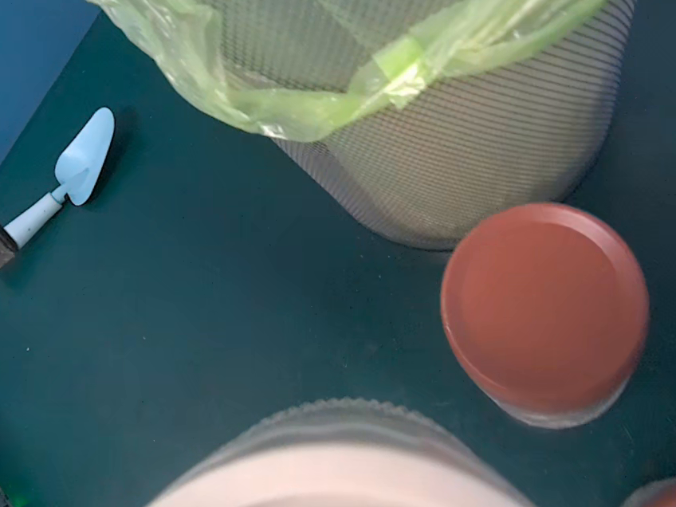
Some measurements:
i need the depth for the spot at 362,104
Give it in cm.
Around 18.2 centimeters.
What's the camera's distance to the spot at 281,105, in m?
The spot at 281,105 sits about 0.179 meters away.
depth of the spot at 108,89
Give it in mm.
That's 573 millimeters.
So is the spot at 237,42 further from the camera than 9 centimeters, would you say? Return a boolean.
True
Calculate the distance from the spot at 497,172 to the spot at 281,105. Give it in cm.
It's about 14.6 centimeters.
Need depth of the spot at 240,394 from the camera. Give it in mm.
Close to 390 millimeters.
